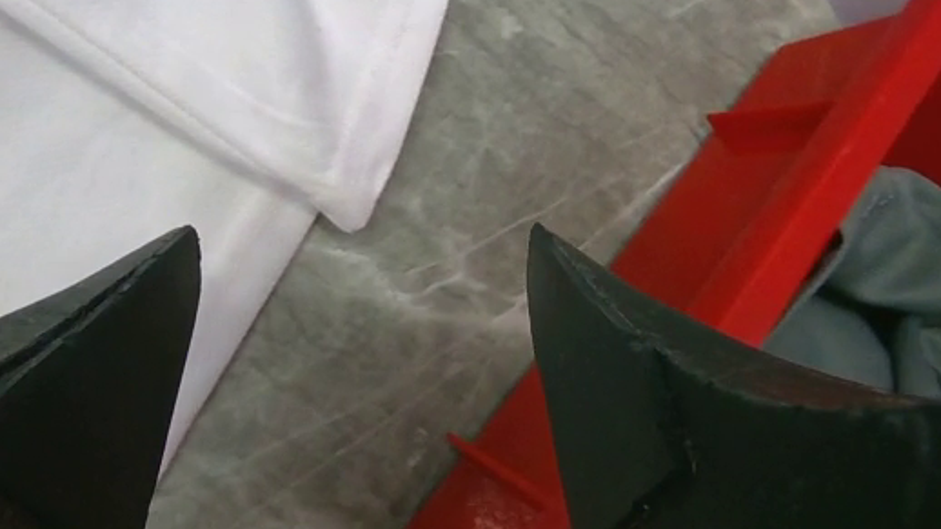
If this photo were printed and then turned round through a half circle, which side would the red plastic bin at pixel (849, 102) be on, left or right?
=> left
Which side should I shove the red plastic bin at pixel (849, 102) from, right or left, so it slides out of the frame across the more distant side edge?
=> right
